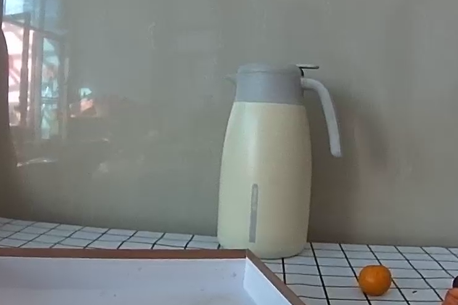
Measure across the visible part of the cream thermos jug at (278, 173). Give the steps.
True size ≈ 27.1 cm
Edges: (268, 257), (292, 65)
Size in the image = √((292 - 268)² + (257 - 65)²) = 193 px
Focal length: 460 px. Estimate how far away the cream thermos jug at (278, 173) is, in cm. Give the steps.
Depth = focal length · true size / size in the image = 460 · 27.1 / 193 = 64.6 cm
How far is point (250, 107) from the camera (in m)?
0.627
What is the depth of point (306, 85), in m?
0.627
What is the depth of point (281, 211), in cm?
63.3
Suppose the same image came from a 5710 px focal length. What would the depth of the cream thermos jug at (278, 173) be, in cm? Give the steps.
Depth = focal length · true size / size in the image = 5710 · 27.1 / 193 = 801.8 cm
